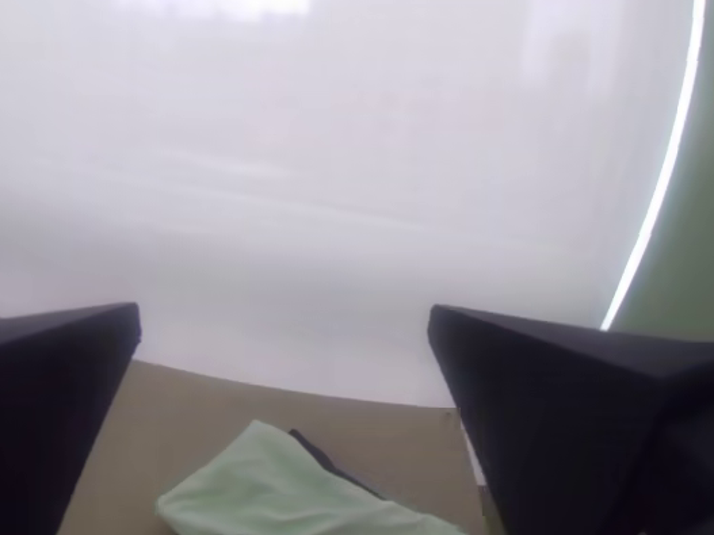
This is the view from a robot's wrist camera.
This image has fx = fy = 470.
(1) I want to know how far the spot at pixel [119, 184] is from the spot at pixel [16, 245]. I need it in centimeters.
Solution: about 26.2 centimeters
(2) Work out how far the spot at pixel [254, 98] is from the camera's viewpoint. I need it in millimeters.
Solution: about 565 millimeters
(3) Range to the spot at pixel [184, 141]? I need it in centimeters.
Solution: about 58.8 centimeters
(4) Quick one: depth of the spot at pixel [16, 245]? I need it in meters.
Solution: about 0.655 meters
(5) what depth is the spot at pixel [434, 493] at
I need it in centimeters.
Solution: about 52.5 centimeters
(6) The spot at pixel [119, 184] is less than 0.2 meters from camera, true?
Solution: no
